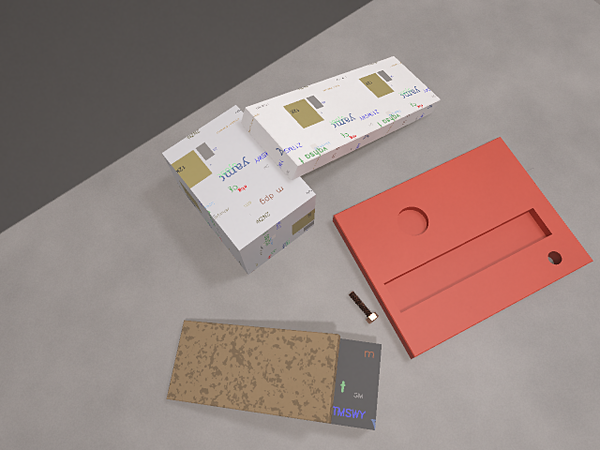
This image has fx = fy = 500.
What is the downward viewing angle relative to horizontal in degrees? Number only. 69
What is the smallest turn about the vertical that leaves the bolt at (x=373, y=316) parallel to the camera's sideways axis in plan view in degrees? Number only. 51
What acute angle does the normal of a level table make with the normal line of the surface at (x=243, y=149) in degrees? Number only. 0
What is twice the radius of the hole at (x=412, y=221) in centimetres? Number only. 2
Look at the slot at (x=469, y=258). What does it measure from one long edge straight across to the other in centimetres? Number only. 2
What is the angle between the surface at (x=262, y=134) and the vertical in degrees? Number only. 23
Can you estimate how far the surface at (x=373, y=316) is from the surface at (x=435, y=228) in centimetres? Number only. 6
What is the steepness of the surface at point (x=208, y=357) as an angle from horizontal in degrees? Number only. 17
